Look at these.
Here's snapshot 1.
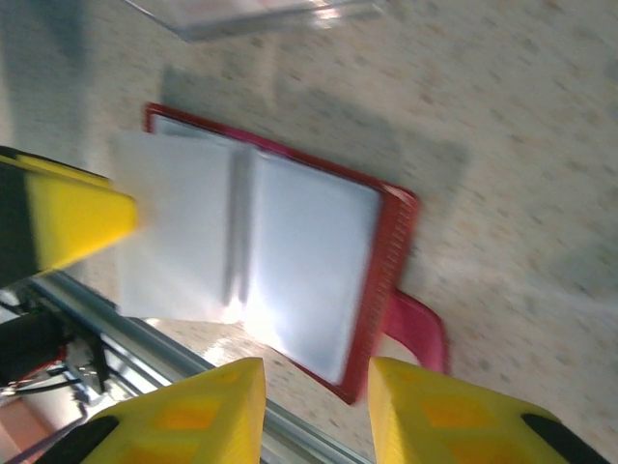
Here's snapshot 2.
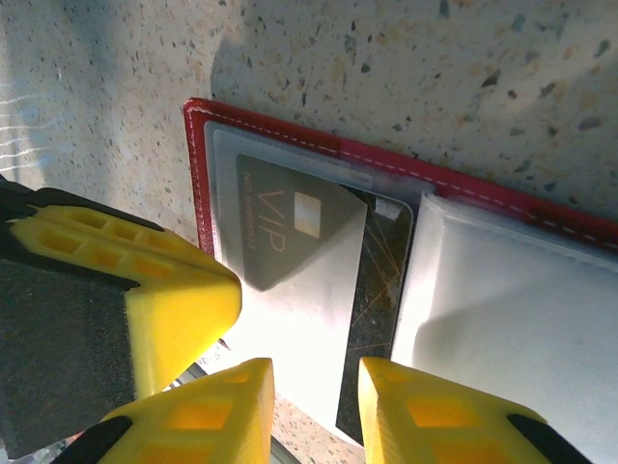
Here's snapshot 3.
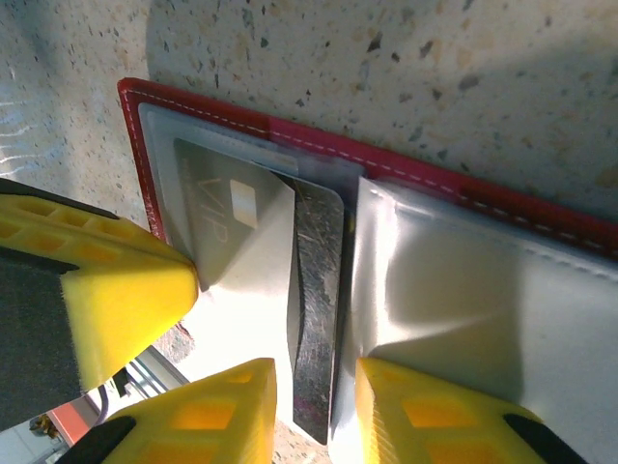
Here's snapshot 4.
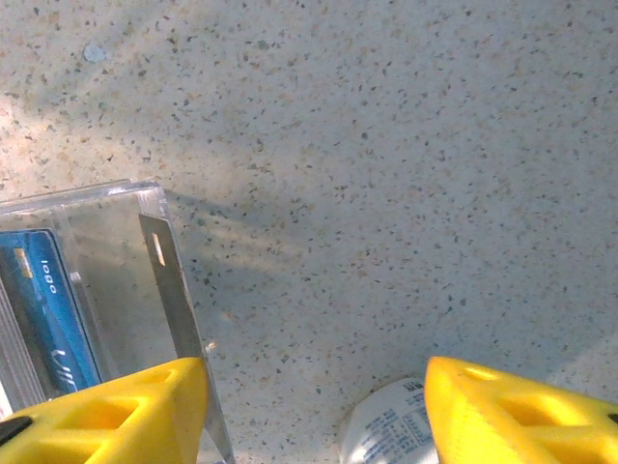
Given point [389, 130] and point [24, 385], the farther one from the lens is point [389, 130].
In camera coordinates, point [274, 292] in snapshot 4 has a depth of 0.192 meters.
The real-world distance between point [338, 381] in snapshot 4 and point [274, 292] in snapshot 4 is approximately 0.064 meters.
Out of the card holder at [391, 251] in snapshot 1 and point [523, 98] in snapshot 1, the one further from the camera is the card holder at [391, 251] in snapshot 1.
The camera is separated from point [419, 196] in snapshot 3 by 0.064 meters.
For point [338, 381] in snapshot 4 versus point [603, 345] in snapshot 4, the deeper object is point [603, 345] in snapshot 4.
